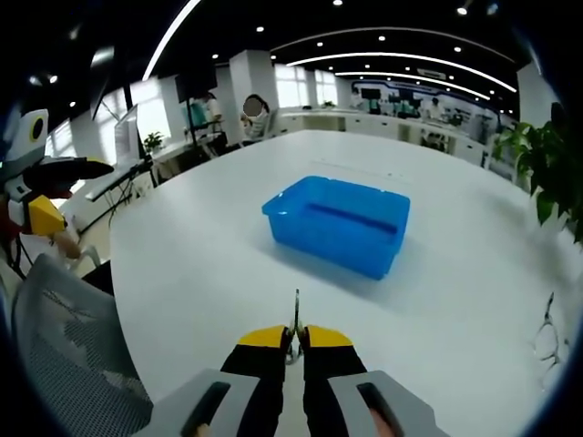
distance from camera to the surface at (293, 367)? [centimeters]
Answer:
Roughly 13.0 centimeters
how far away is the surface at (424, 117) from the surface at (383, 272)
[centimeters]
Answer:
Roughly 536.6 centimeters
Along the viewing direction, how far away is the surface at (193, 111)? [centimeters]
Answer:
Roughly 132.6 centimeters
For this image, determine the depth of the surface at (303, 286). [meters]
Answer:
Roughly 0.197 meters
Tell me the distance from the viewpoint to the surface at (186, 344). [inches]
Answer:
Roughly 5.8 inches
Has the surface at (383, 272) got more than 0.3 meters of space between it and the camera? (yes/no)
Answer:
No
